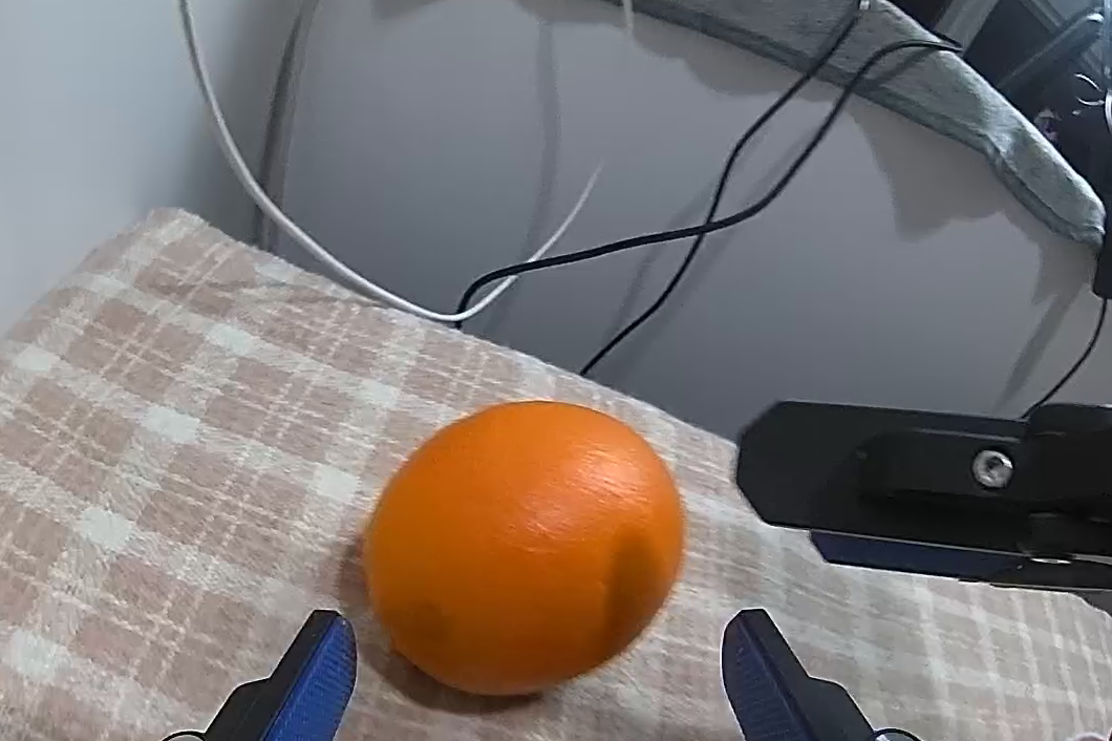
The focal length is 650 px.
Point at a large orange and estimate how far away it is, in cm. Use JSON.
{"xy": [526, 537], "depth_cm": 11.9}
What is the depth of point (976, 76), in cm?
24.6
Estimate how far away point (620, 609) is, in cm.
12.8
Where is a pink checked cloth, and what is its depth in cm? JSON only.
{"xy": [111, 532], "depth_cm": 13.3}
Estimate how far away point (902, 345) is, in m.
0.381
